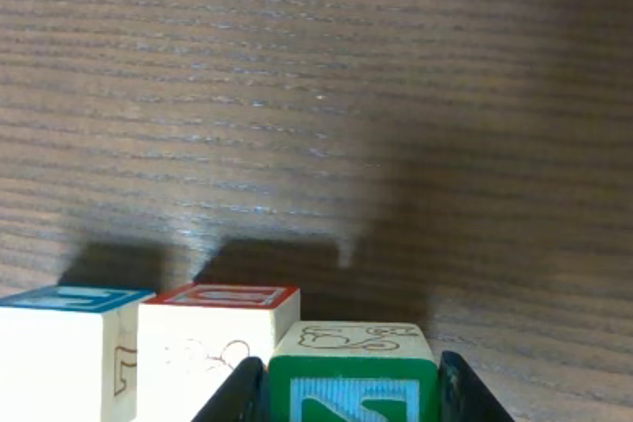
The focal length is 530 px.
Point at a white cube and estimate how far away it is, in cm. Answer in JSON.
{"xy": [56, 333], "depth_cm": 11.1}
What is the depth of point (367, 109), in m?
0.136
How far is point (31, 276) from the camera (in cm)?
14.4
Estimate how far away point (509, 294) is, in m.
0.133
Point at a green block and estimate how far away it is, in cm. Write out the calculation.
Location: (353, 370)
Edges: (271, 411), (435, 413)
Size in pixels = √((435 − 271)² + (413 − 411)²) = 164 px
Physical size ≈ 2.6 cm
Distance from the camera = focal length × physical size ÷ size in pixels = 530 × 2.6 ÷ 164 = 8.4 cm
